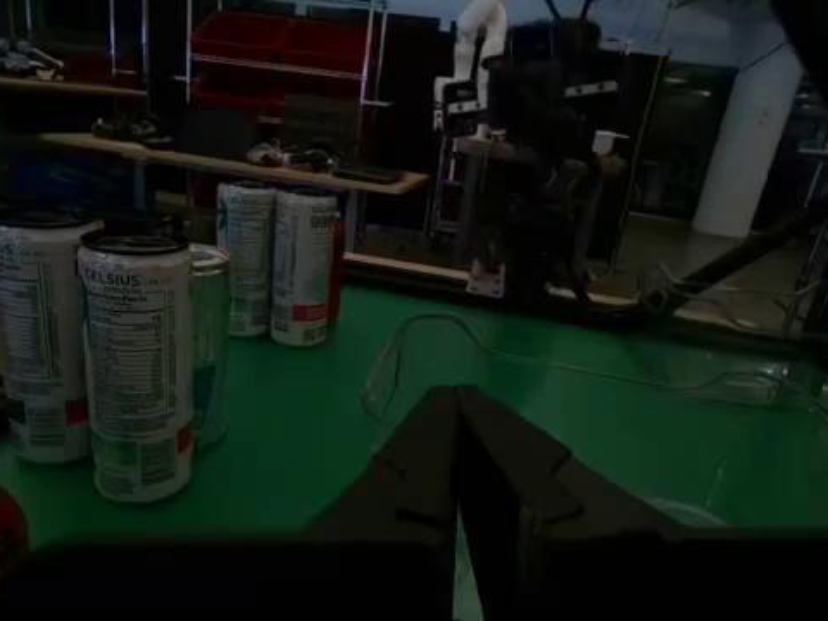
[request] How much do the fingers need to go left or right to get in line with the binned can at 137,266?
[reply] 143 mm left
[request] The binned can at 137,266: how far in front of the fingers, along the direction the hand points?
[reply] 176 mm
